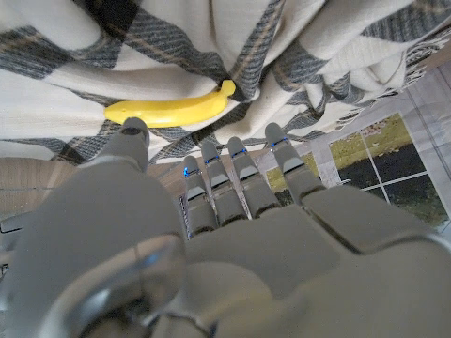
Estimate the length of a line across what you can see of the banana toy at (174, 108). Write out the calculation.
Real size ~ 15.5 cm
Edges: (113, 121), (227, 98)
Size in the image = sqrt((227 - 113)**2 + (121 - 98)**2) = 116 px
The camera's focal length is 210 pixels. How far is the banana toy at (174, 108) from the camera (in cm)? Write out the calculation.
Distance from the camera = focal length * real size / size in the image = 210 * 15.5 / 116 = 28.1 cm
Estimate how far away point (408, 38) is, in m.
0.17
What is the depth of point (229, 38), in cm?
18.8
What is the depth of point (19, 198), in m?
0.54
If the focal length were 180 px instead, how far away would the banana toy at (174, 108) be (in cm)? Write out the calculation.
Distance from the camera = focal length * real size / size in the image = 180 * 15.5 / 116 = 24.1 cm
